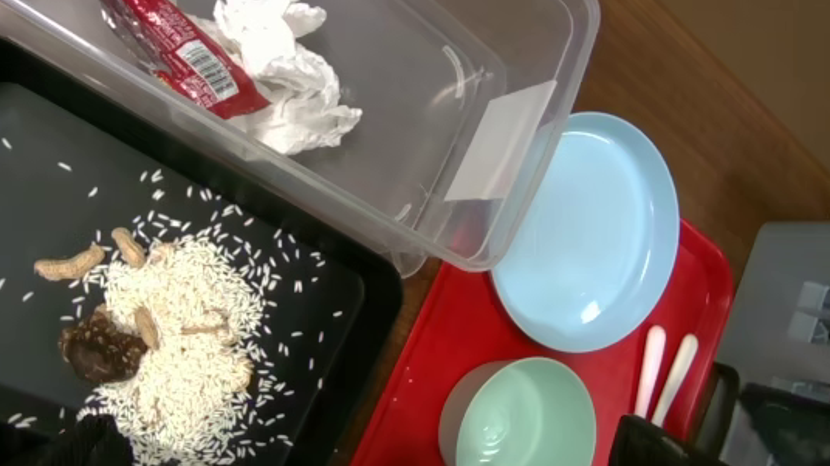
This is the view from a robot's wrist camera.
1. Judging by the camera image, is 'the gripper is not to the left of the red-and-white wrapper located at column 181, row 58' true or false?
True.
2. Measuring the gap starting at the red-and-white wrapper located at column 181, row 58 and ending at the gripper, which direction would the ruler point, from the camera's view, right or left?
Right.
